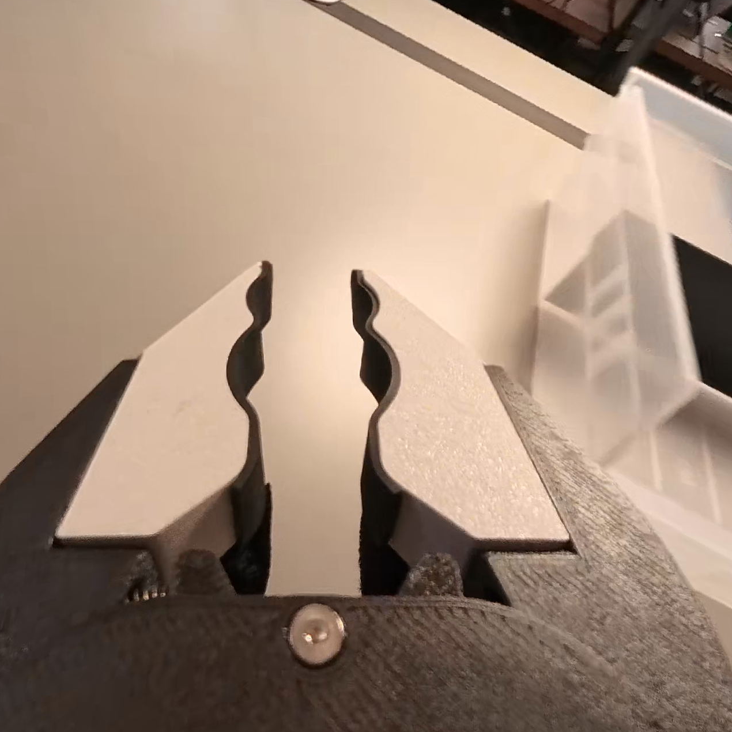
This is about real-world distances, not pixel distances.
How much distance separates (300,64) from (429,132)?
125 mm

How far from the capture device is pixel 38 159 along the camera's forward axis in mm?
223

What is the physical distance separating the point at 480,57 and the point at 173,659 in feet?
2.022

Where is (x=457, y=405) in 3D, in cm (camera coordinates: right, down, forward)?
(1.6, 0.6, 9.1)

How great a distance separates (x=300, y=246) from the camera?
0.264m

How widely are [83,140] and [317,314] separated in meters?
0.171

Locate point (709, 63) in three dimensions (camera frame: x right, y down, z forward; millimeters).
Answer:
(977, -886, 1357)

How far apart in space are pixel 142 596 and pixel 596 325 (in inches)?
8.64

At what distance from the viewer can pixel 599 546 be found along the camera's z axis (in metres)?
0.071

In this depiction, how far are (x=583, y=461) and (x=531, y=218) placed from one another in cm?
32.9

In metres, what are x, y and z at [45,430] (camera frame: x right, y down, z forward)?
(-0.123, 0.023, 0.169)

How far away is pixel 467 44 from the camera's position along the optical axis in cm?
51.2

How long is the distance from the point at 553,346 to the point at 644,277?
0.248 ft

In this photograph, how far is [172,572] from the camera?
0.066 meters

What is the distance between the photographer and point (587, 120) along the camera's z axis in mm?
513

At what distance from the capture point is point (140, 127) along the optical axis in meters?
0.262

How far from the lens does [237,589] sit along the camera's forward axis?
172 mm

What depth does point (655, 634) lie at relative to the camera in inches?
2.49
